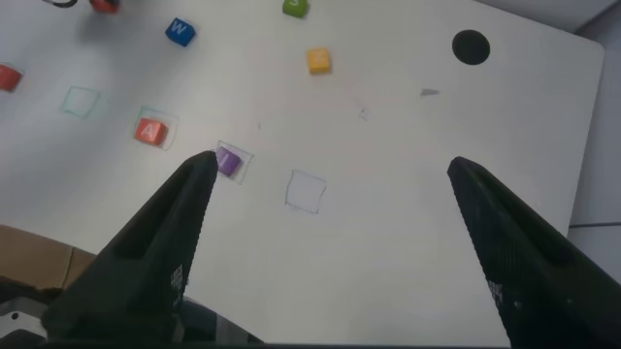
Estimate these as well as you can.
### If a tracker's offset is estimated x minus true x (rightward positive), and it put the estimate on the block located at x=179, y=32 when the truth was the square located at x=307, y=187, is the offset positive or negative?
negative

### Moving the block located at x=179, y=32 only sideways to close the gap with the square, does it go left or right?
right

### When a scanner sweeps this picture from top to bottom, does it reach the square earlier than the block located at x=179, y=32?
no

